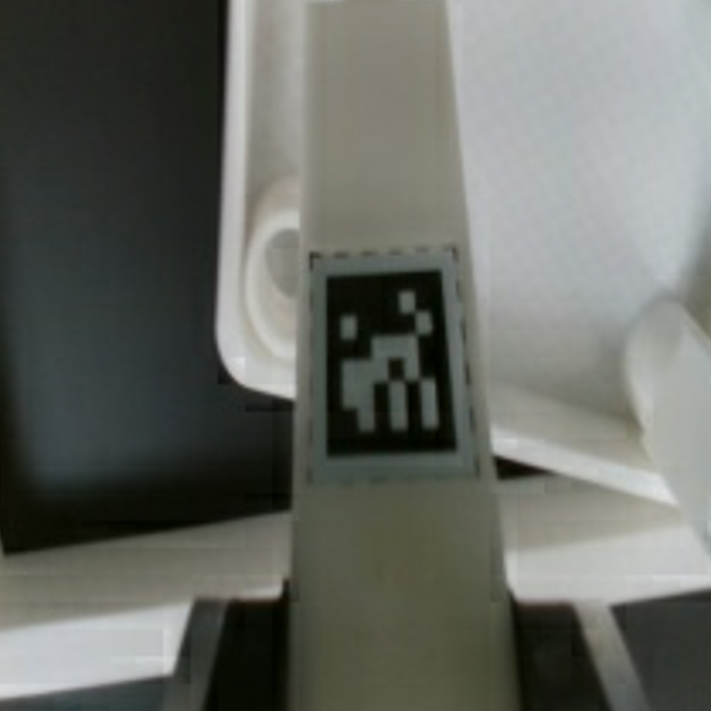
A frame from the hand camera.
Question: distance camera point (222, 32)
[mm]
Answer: Around 200 mm.

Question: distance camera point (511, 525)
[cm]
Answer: It's 23.7 cm away.

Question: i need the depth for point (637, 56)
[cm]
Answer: Point (637, 56) sits about 20.7 cm away.

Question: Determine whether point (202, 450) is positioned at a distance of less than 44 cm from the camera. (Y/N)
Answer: Y

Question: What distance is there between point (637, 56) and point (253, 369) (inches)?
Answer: My estimate is 6.4 in.

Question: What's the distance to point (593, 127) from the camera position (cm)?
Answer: Depth: 21.3 cm.

